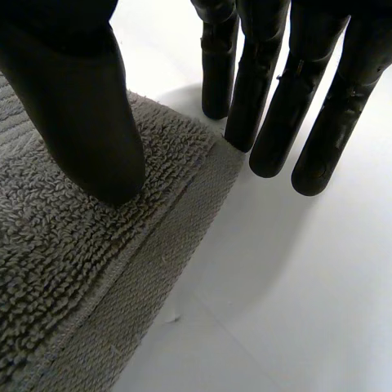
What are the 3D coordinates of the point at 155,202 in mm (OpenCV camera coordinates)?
(-14, 2, 114)

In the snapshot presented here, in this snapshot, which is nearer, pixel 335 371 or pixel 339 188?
pixel 335 371

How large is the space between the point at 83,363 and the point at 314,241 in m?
0.10

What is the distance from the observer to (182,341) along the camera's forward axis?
94mm

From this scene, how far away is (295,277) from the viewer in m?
0.12

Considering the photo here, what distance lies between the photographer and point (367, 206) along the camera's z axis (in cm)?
16.2

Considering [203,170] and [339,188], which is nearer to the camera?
[203,170]

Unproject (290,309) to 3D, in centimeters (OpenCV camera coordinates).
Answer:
(3.3, 3.9, 11.1)

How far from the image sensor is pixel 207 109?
0.17 meters

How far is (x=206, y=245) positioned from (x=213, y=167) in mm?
36

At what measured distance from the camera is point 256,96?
5.53 inches

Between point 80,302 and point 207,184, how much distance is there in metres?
0.06

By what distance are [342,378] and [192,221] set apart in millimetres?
71

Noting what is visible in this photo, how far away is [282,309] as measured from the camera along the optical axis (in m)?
0.11

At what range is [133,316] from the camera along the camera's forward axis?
0.09 meters

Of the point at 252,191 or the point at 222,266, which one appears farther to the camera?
the point at 252,191

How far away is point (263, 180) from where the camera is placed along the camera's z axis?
14.7 centimetres
